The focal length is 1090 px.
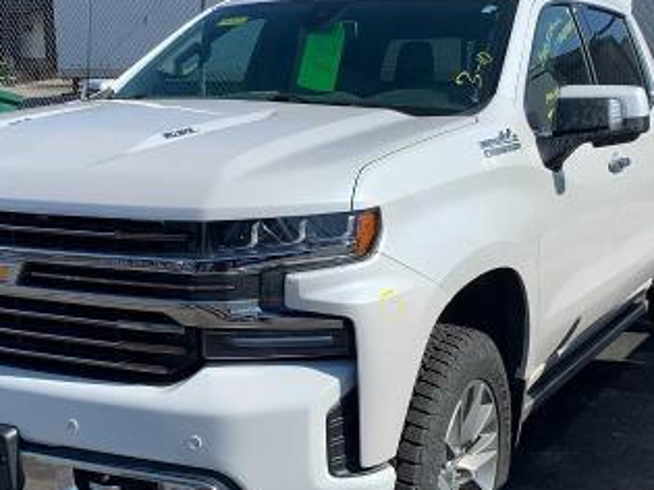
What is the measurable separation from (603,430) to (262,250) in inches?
111

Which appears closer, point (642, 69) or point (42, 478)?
point (42, 478)

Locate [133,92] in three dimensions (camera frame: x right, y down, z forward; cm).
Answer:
(-79, -62, 443)

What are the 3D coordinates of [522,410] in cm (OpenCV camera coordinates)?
(66, 56, 372)

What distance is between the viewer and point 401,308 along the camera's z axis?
275cm

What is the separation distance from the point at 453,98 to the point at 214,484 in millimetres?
1691

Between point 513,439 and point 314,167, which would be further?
point 513,439

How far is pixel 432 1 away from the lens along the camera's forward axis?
4.20 meters

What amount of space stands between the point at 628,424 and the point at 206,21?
2622 millimetres

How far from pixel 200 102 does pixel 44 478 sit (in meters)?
1.66

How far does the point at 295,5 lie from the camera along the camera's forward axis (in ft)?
14.5

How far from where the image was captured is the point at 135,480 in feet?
8.84

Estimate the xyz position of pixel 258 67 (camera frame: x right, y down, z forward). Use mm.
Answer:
(-268, -693, 4245)

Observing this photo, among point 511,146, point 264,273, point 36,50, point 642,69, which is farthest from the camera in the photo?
point 36,50

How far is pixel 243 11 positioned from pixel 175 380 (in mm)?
2336

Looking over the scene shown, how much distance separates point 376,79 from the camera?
3941mm

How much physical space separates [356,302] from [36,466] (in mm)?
936

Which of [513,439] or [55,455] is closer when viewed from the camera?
[55,455]

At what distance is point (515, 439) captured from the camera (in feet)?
12.3

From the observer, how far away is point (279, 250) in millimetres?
2638

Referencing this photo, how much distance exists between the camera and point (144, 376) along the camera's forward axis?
2733 millimetres

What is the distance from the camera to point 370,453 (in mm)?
2725

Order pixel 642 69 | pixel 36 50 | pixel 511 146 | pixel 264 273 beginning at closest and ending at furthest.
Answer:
1. pixel 264 273
2. pixel 511 146
3. pixel 642 69
4. pixel 36 50
